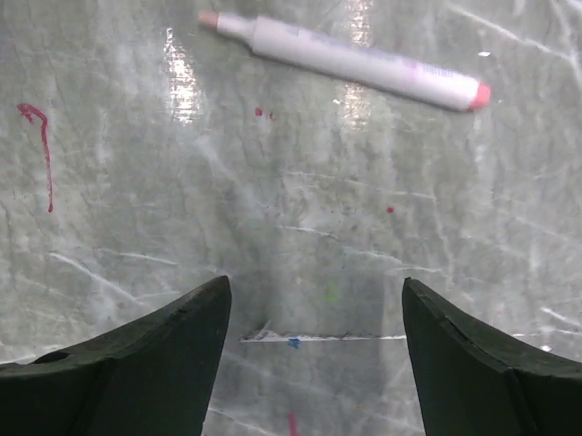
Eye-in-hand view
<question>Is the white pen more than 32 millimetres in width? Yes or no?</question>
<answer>No.</answer>
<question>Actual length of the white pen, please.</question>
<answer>That's around 118 millimetres.</answer>
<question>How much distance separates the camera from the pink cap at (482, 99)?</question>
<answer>Roughly 162 millimetres from the viewpoint.</answer>
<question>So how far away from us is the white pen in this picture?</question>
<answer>Approximately 148 millimetres.</answer>
